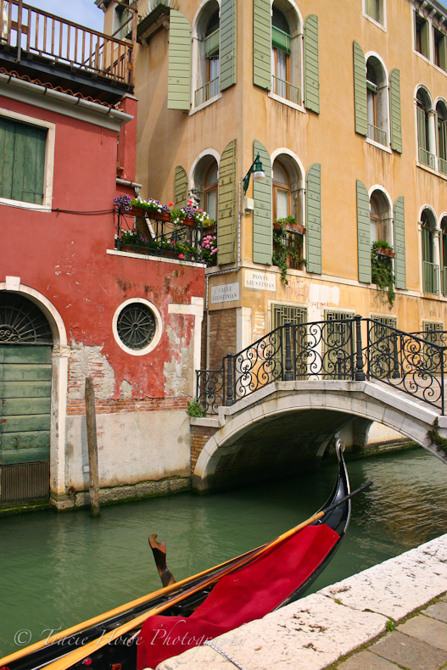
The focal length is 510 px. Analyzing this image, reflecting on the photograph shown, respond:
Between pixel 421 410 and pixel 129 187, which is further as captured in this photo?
pixel 129 187

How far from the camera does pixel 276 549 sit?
3904mm

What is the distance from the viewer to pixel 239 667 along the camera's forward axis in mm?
1899

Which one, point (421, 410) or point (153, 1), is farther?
point (153, 1)

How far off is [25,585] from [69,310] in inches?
142

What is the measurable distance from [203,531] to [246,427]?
64.6 inches

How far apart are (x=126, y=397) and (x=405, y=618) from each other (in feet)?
19.5

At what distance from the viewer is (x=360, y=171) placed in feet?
38.0

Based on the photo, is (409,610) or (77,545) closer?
(409,610)

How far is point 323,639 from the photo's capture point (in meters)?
2.07

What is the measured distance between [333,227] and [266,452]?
16.3ft

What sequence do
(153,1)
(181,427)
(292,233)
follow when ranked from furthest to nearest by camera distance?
(153,1), (292,233), (181,427)

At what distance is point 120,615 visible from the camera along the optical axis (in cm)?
371

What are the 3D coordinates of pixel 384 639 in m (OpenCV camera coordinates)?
(0.67, 1.28, 2.11)

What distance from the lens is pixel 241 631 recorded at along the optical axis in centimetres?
217

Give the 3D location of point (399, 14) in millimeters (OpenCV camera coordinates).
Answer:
(4634, -8409, 13273)

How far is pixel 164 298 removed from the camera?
27.2 ft

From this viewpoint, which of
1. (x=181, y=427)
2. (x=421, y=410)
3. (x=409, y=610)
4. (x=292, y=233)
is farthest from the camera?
(x=292, y=233)

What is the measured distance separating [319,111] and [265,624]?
34.4ft

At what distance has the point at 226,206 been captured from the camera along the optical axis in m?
9.52

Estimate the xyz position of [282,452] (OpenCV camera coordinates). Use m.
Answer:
(1.12, 2.26, 9.71)

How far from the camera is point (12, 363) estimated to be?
23.2ft

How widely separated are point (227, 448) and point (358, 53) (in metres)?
9.54
